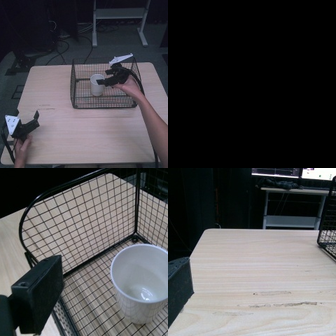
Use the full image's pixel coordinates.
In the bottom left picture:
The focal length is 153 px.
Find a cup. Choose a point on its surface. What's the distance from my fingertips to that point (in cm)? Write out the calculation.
Where the fingertips would meet: at (118, 260), depth: about 11.2 cm
Cup: at (144, 280), depth: about 23.6 cm
Ahead = object depth - fingertip depth = 23.6 - 11.2 = 12.4 cm
Right of the fingertips: about 5.0 cm
Down from the fingertips: about 3.8 cm
Straight-line distance = sqrt(ahead^2 + right^2 + down^2) = sqrt(12.4^2 + 5.0^2 + 3.8^2) = 13.9 cm
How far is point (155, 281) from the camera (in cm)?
22.1
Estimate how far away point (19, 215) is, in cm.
43.8
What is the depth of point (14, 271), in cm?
31.7
